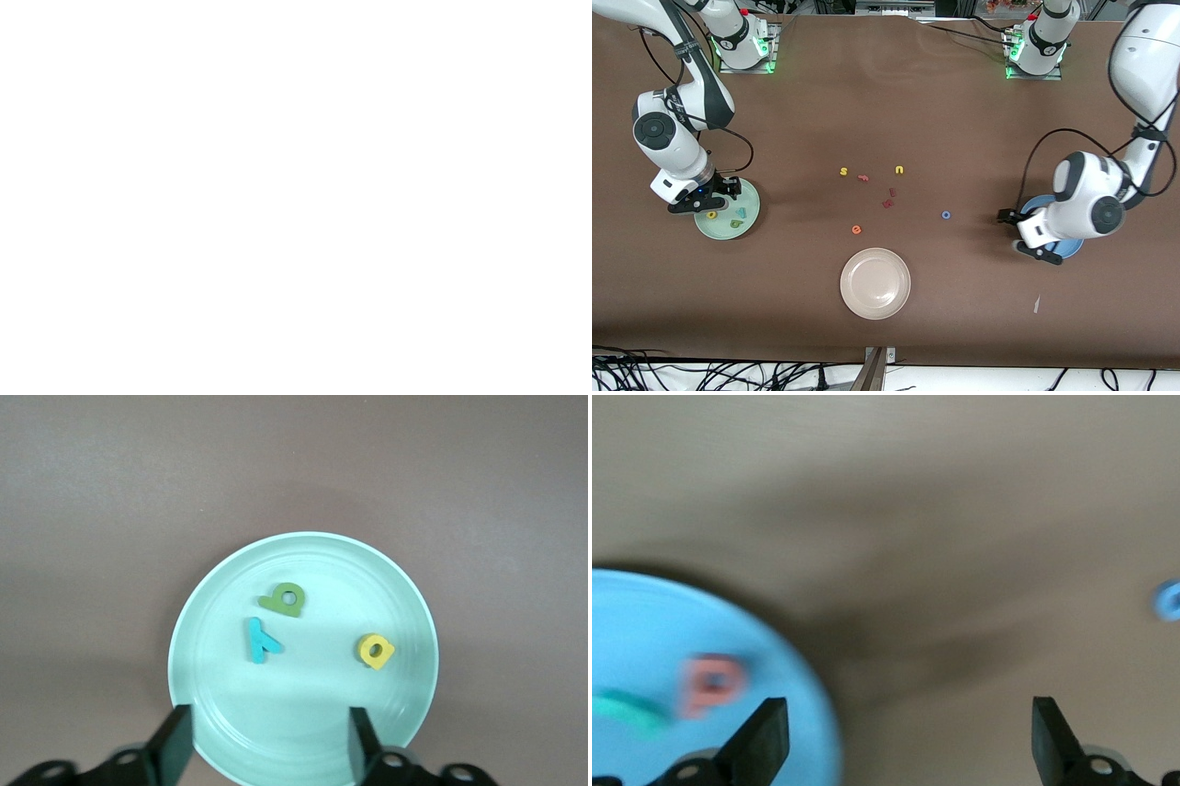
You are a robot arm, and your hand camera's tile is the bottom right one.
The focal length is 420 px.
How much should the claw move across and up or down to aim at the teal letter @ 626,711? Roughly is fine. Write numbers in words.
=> six inches to the left, one inch down
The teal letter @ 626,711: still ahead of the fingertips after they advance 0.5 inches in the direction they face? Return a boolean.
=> true
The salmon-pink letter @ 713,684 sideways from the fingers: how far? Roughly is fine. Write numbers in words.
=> four inches to the left
